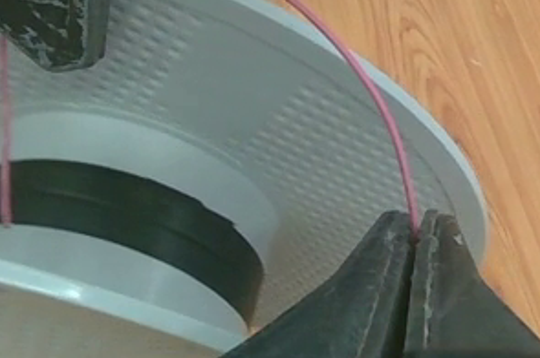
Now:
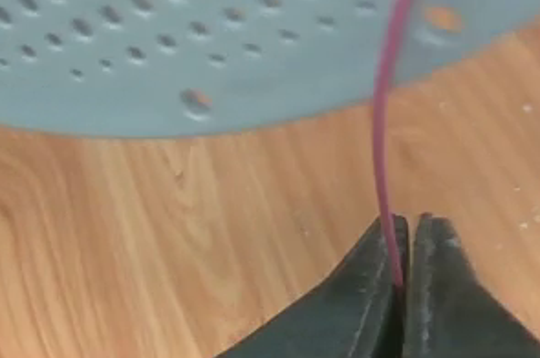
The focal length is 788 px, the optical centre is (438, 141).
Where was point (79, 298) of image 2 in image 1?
out of view
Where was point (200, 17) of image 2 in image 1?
moved
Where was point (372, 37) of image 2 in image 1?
moved
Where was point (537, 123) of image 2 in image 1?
hidden
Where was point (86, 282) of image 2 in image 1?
out of view
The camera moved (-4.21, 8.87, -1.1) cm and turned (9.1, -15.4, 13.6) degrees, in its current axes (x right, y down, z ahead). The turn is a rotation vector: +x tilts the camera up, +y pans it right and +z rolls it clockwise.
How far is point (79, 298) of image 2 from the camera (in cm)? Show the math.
Same point in image 1: out of view, so can't triangulate
Depth ≈ 27.4 cm
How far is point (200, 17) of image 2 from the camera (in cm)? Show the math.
Same point in image 1: it moved, so can't triangulate
Depth ≈ 8.0 cm
